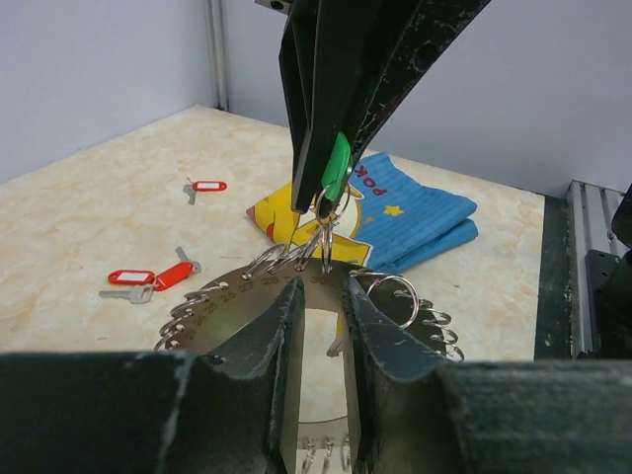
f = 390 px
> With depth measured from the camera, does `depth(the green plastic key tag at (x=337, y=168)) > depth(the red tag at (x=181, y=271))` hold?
No
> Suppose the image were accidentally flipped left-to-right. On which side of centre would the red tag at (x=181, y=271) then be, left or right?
Right
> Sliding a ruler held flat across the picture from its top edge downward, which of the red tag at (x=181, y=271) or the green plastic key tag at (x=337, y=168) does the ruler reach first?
The green plastic key tag
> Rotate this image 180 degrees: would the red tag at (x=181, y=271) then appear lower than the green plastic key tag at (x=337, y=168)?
No
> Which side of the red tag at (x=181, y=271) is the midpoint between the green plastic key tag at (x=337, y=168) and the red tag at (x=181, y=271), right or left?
Right
